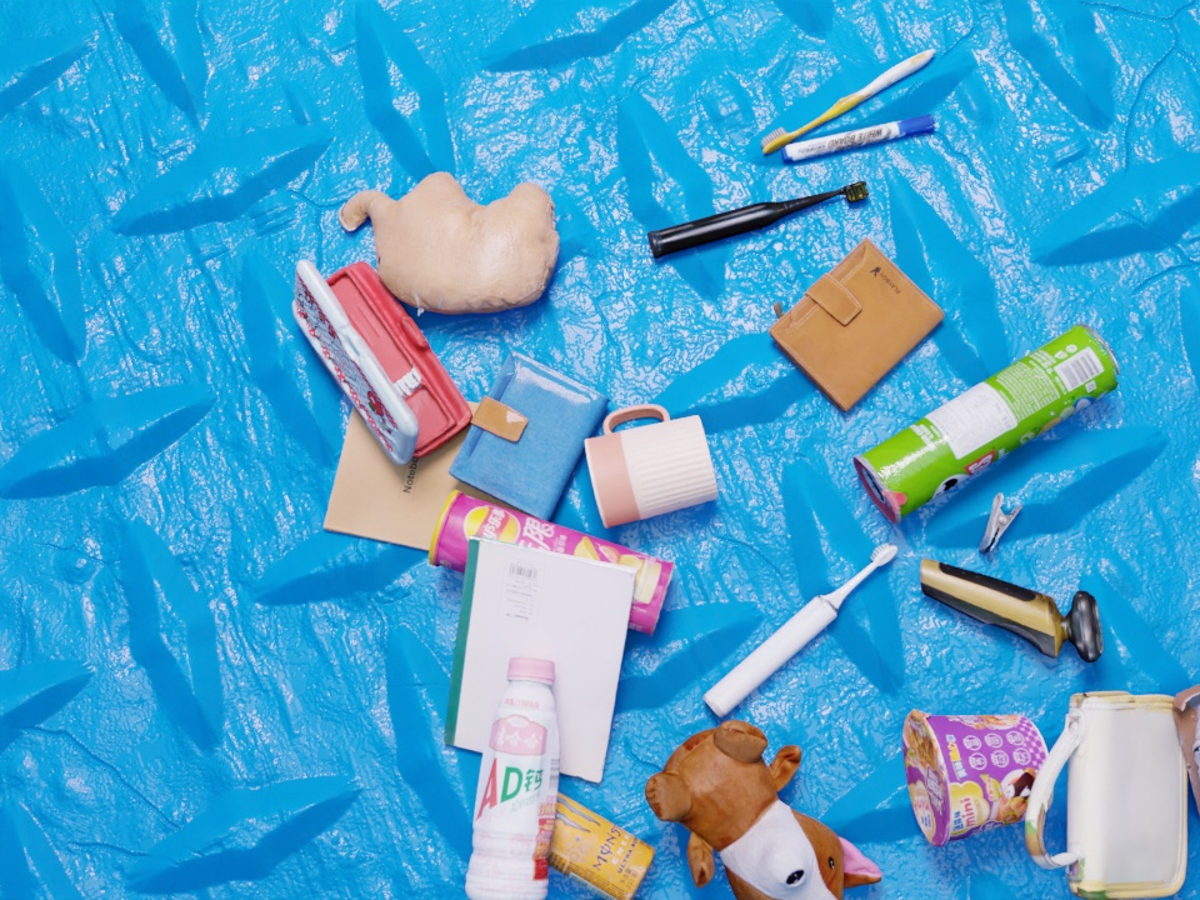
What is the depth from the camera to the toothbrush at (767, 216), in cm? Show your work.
Opposite edges: (650, 246), (866, 187)
Physical span across the line of sight ≈ 21.3 cm
Span in the image = √((866 - 650)² + (246 - 187)²) = 224 px
Focal length ≈ 1150 px
Depth = focal length × physical span / span in the image = 1150 × 21.3 / 224 = 109.4 cm
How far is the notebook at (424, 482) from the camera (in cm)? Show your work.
Opposite edges: (337, 469), (496, 500)
Physical span across the line of sight ≈ 15.3 cm
Span in the image = √((496 - 337)² + (500 - 469)²) = 162 px
Depth = focal length × physical span / span in the image = 1150 × 15.3 / 162 = 108.6 cm
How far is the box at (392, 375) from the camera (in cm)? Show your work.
Opposite edges: (306, 261), (438, 448)
Physical span across the line of sight ≈ 20.9 cm
Span in the image = √((438 - 306)² + (448 - 261)²) = 229 px
Depth = focal length × physical span / span in the image = 1150 × 20.9 / 229 = 105.0 cm
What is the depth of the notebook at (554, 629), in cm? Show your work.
Opposite edges: (604, 562), (567, 776)
Physical span across the line of sight ≈ 19.1 cm
Span in the image = √((604 - 567)² + (776 - 562)²) = 217 px
Depth = focal length × physical span / span in the image = 1150 × 19.1 / 217 = 101.2 cm
